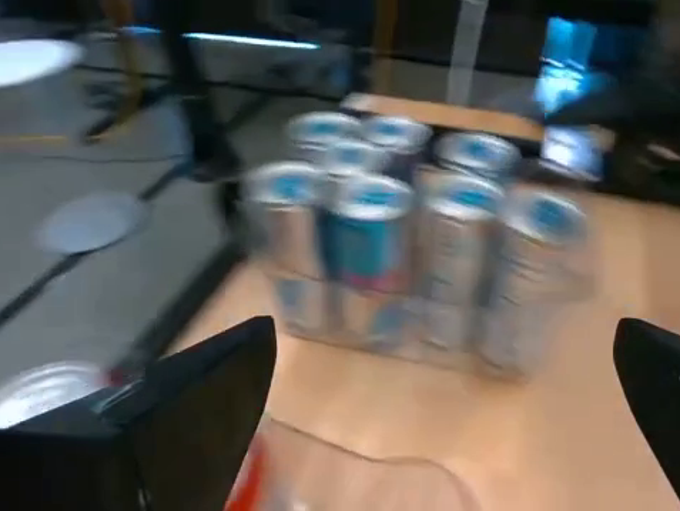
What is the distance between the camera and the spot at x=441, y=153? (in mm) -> 352 mm
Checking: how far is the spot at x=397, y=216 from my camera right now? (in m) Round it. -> 0.29 m
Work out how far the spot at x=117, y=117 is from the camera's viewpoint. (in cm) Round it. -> 260 cm
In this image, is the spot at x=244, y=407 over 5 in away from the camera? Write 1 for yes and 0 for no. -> 0
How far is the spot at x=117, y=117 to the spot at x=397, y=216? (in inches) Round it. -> 106 in
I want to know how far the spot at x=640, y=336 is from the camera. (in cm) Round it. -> 9 cm
